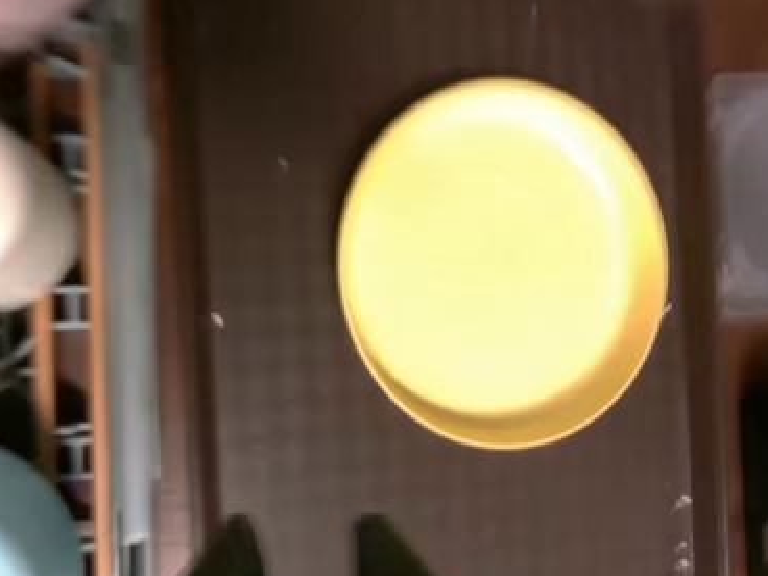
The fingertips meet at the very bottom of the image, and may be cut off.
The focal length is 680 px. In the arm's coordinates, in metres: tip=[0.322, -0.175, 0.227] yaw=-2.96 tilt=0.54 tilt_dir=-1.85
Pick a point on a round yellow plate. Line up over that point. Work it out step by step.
Round yellow plate: at (506, 264)
Spot straight below the gripper: (168, 388)
Gap right in the image ≈ 0.175 m
Gap up in the image ≈ 0.065 m
Image right, in the arm's axes = (cos(yaw), sin(yaw)) = (cos(-2.96), sin(-2.96)) = (-0.984, -0.181)
Image up, in the arm's axes = (-sin(yaw), cos(yaw)) = (0.181, -0.984)
Move = gap right × image right + gap up × image up = 0.175 × (-0.984, -0.181) + 0.065 × (0.181, -0.984) = (-0.160, -0.096) m
Target = tip + move = (0.322, -0.175) + (-0.160, -0.096) = (0.162, -0.271) m
Length of the move = √((-0.160)² + (-0.096)²) = 0.187 m
Lined up before the move (within 0.02 m)? 0.187 ≥ 0.02, so no
